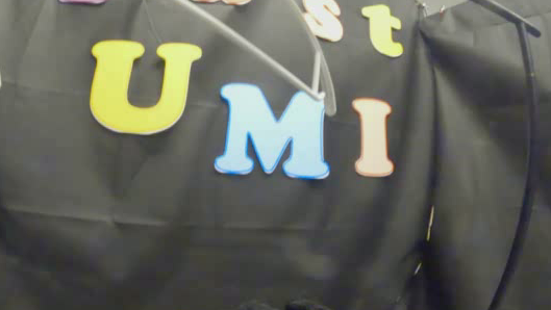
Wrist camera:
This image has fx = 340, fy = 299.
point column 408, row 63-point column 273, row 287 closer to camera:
Point column 273, row 287
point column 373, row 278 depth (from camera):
90.6 cm
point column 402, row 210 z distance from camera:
96.5 cm
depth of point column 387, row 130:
101.4 cm
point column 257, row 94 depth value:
90.8 cm
